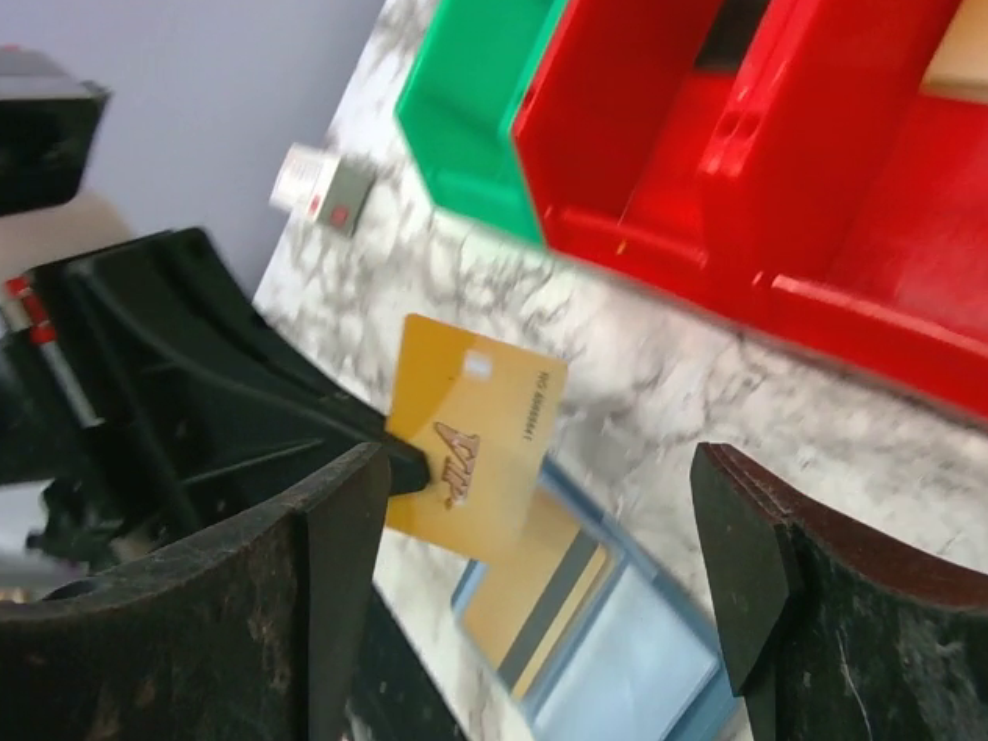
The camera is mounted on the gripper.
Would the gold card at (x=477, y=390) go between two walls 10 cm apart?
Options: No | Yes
Yes
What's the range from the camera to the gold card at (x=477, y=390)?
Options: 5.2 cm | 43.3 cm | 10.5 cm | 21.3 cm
21.3 cm
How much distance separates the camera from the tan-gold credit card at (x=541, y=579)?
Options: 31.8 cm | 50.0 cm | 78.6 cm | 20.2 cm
31.8 cm
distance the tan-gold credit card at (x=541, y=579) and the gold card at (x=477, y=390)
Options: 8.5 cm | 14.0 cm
14.0 cm
